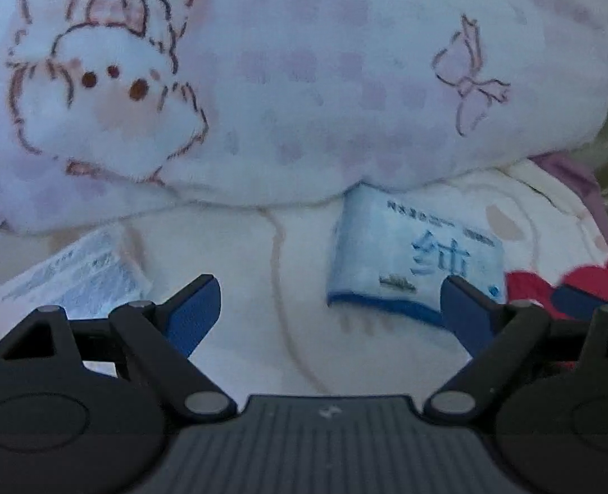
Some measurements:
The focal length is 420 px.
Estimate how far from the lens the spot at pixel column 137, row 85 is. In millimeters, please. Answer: 162 mm.
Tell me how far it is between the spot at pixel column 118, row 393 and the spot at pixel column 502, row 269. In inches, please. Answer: 10.0 in.
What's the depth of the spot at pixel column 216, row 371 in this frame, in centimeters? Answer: 19.7 cm.
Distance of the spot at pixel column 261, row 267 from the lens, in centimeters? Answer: 22.8 cm.
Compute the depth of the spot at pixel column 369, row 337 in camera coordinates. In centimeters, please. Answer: 22.9 cm.
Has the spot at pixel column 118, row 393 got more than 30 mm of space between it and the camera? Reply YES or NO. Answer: YES.
